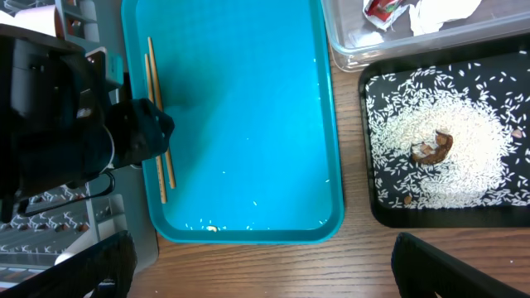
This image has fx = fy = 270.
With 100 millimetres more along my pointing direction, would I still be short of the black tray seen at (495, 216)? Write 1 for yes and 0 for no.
1
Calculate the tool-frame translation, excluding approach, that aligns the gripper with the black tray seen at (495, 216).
0.257 metres right; 0.120 metres down
